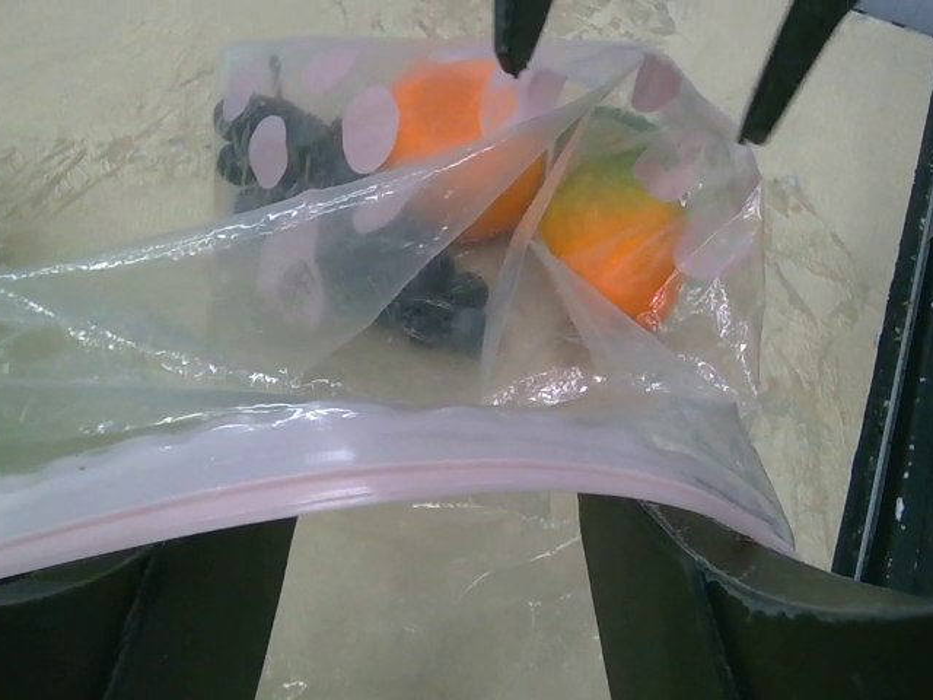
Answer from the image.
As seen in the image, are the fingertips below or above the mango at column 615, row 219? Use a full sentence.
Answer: In the image, the fingertips are below the mango at column 615, row 219.
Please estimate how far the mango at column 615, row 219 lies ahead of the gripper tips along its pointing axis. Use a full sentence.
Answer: The approach depth from the fingertips to the mango at column 615, row 219 is about 13.4 centimeters.
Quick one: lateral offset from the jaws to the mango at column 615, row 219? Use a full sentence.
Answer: Centering the tool tip on the mango at column 615, row 219 calls for a sideways translation of 6.8 centimeters to the right.
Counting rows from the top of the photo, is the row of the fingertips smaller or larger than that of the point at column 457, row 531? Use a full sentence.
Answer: The row number is smaller for the fingertips.
